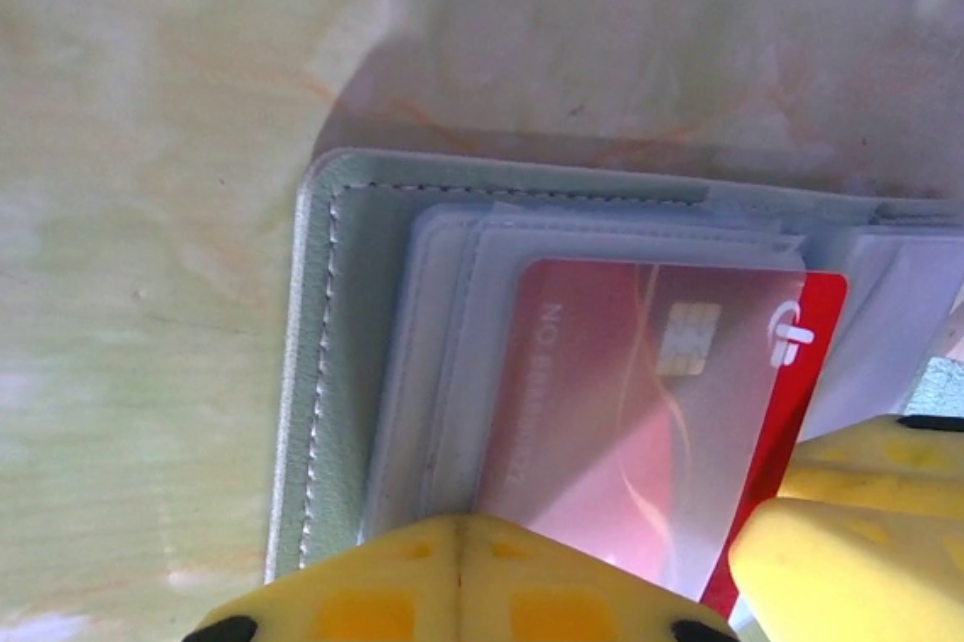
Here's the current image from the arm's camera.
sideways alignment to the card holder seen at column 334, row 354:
left by 1.5 cm
